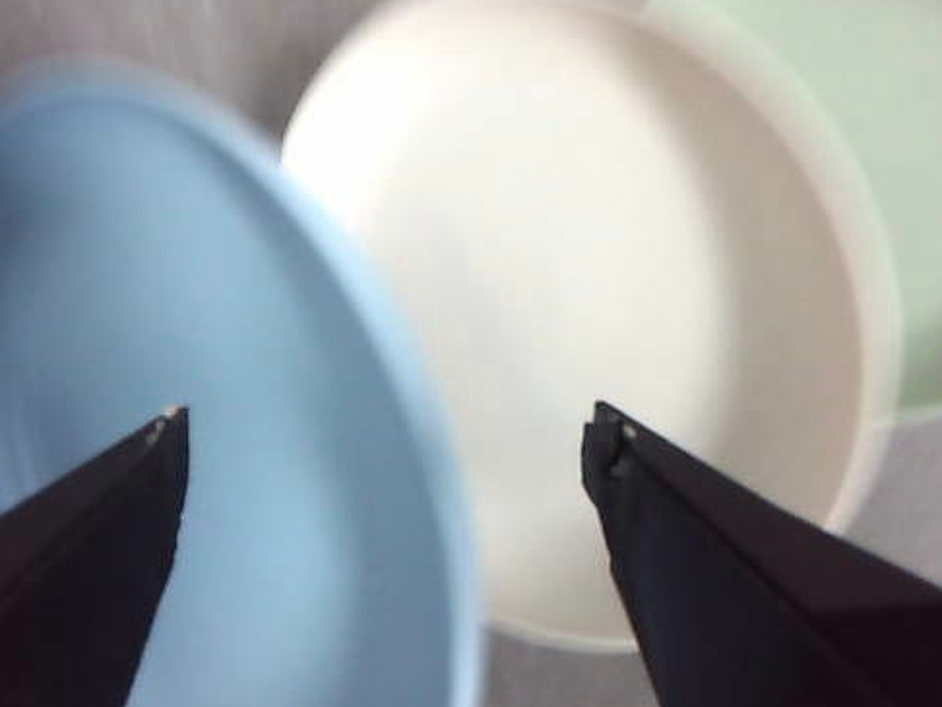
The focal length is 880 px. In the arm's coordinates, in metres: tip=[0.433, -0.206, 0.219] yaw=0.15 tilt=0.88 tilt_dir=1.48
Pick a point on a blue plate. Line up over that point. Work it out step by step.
Blue plate: at (119, 260)
Going straight down, the gripper lands at: (288, 538)
Error right in the picture ≈ -0.047 m
Error up in the picture ≈ 0.070 m
Picture right, in the arm's axes = (cos(yaw), sin(yaw)) = (cos(0.15), sin(0.15)) = (0.989, 0.149)
Picture up, in the arm's axes = (-sin(yaw), cos(yaw)) = (-0.149, 0.989)
Move = error right × picture right + error up × picture up = -0.047 × (0.989, 0.149) + 0.070 × (-0.149, 0.989) = (-0.057, 0.062) m
Goal = tip + move = (0.433, -0.206) + (-0.057, 0.062) = (0.376, -0.144) m
Distance to move = √((-0.057)² + 0.062²) = 0.084 m
Already lined up (within 0.02 m)? 0.084 ≥ 0.02, so no
